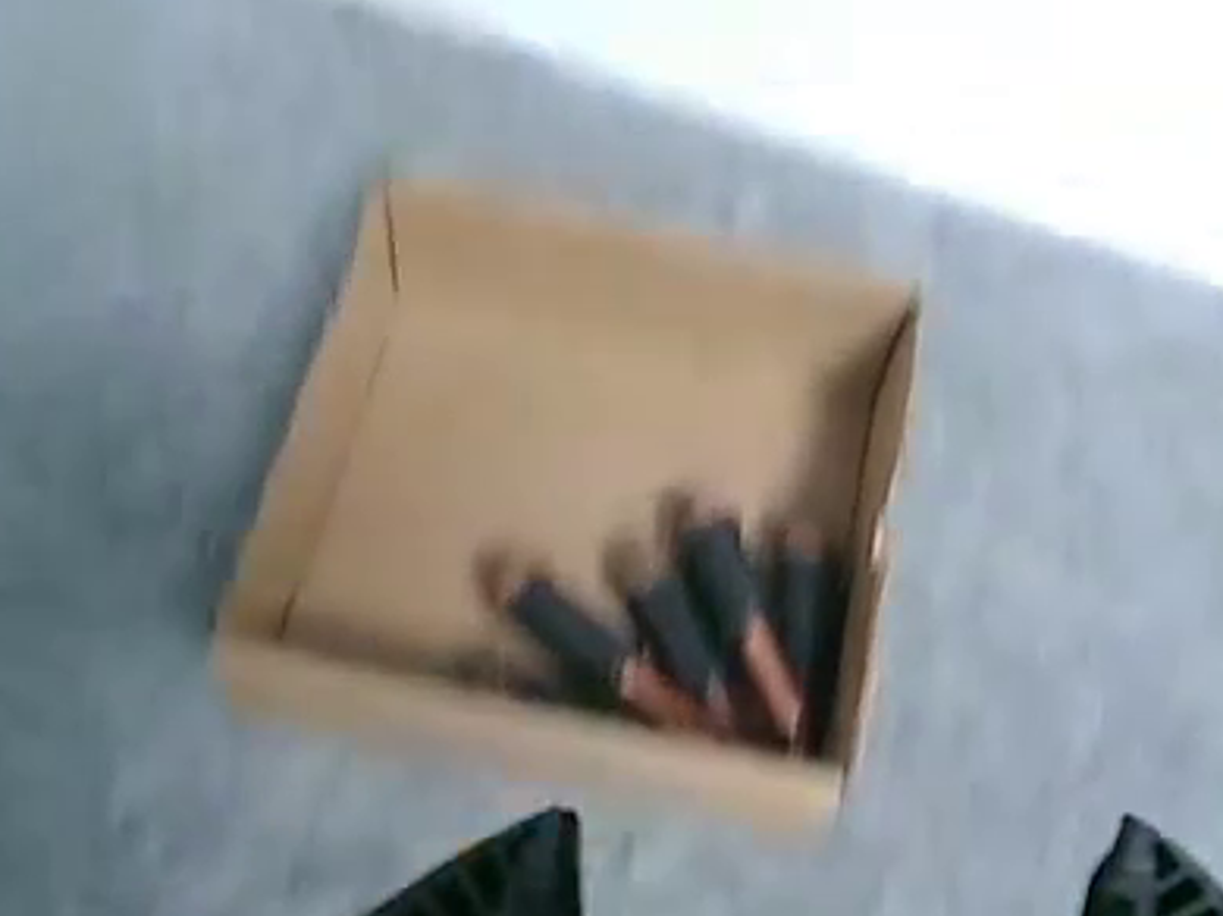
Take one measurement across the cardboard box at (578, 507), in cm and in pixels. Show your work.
Actual size ≈ 15.1 cm
Edges: (519, 774), (641, 229)
Size in pixels = √((641 - 519)² + (774 - 229)²) = 558 px
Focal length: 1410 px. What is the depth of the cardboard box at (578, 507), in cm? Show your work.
Depth = focal length × actual size / size in pixels = 1410 × 15.1 / 558 = 38.2 cm
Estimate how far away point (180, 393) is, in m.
0.409
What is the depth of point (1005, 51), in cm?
41.1
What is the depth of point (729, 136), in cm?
46.9
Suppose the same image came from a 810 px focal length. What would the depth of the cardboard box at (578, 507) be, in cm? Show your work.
Depth = focal length × actual size / size in pixels = 810 × 15.1 / 558 = 21.9 cm
